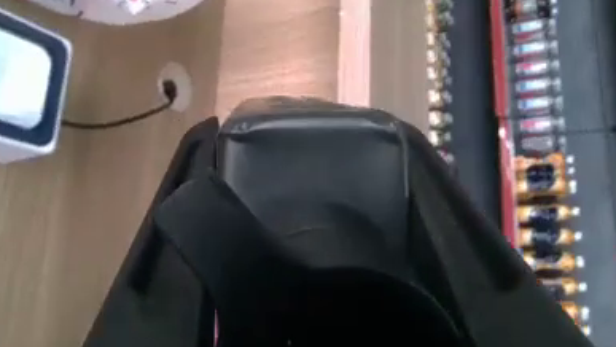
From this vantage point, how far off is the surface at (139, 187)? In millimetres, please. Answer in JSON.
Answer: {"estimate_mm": 532}
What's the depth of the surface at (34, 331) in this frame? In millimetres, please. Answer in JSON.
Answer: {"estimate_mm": 412}
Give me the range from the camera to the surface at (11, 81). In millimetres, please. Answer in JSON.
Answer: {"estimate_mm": 340}
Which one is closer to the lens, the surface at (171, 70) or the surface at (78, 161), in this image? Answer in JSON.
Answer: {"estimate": "surface at (78, 161)"}
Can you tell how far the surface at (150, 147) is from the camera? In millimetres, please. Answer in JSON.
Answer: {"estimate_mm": 553}
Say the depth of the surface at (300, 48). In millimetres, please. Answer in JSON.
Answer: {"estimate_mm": 627}
